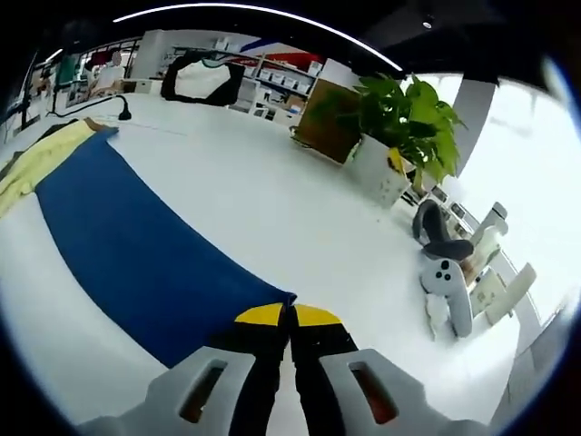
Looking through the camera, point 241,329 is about 73 mm away.
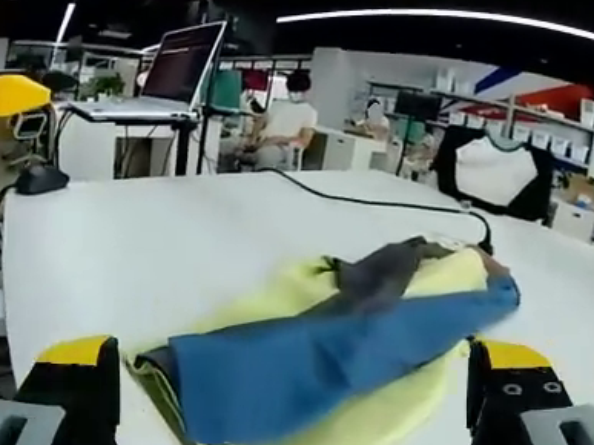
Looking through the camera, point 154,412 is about 142 mm away.
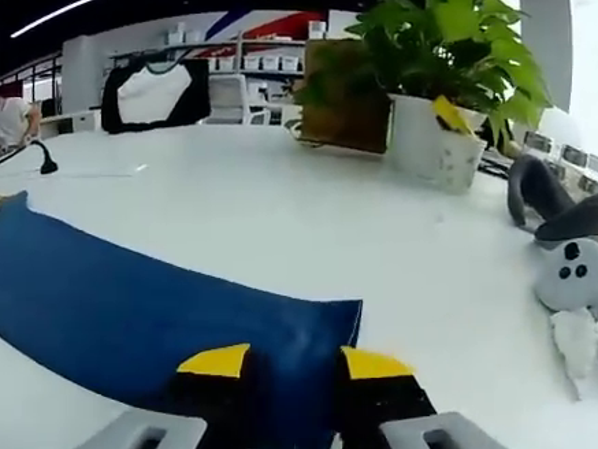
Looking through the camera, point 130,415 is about 54 mm away.
